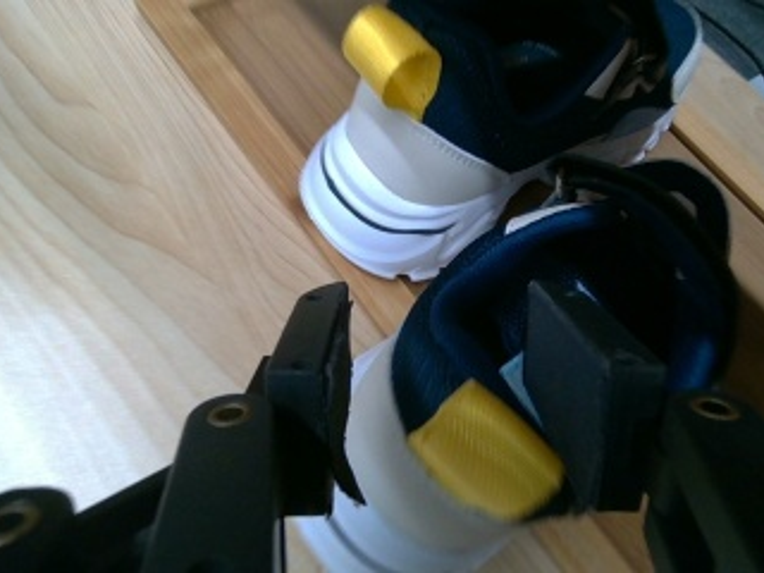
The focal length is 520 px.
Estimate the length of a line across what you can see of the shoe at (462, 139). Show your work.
True size ≈ 14.6 cm
Edge pixels: (321, 139), (657, 139)
Size in pixels = 657 − 321 = 336 px
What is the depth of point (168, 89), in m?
0.257
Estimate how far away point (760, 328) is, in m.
0.250
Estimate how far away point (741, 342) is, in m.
0.245
